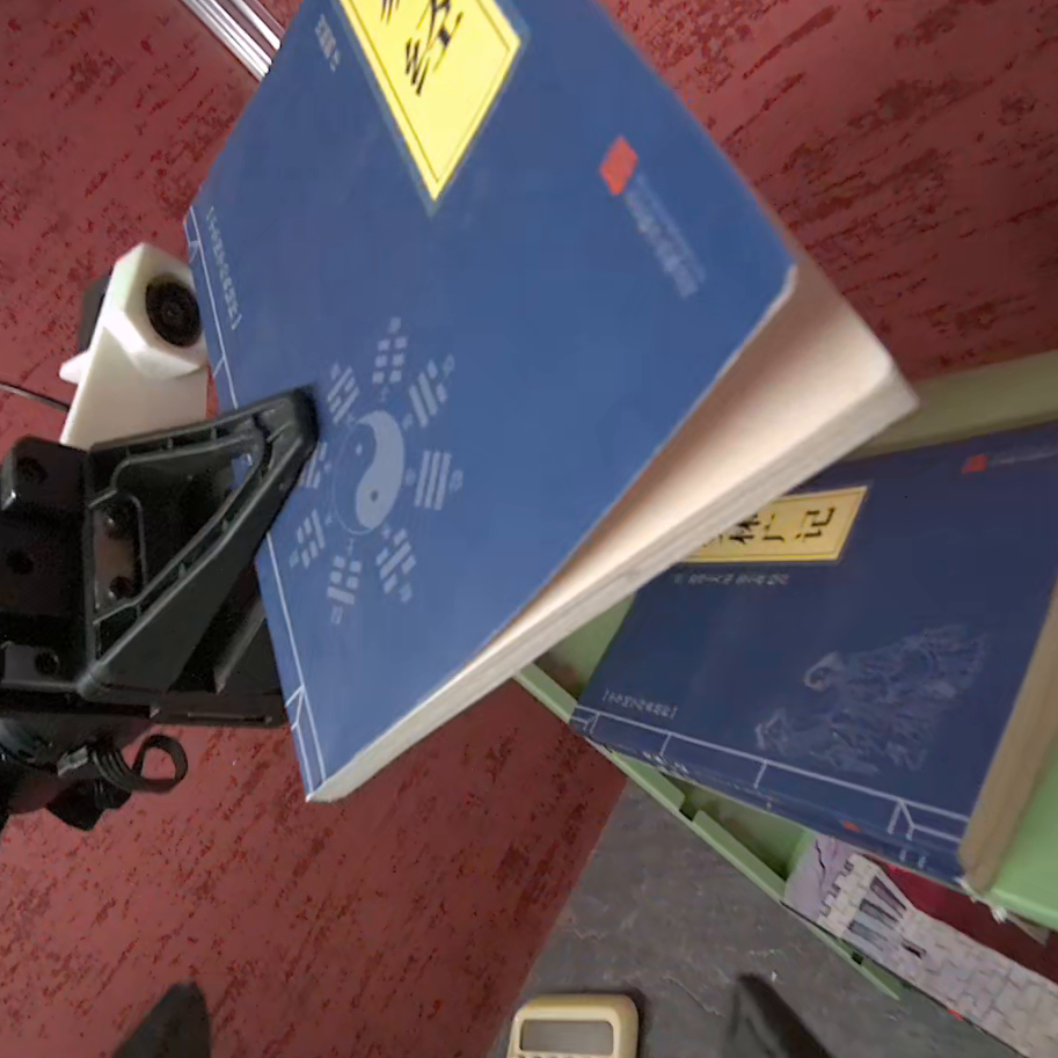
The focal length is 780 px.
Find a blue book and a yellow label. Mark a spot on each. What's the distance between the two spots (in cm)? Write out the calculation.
Blue book: pixel (848, 669), depth ≈ 25.4 cm
Yellow label: pixel (438, 41), depth ≈ 15.7 cm
Gap in the image plane ≈ 18.3 cm
Depth gap = 25.4 − 15.7 = 9.7 cm
Straight-line distance = √(gap in the image plane² + depth gap²) = √(18.3² + 9.7²) = 20.7 cm
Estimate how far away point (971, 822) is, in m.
0.198
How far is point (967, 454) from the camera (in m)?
0.260
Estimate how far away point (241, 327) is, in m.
0.209
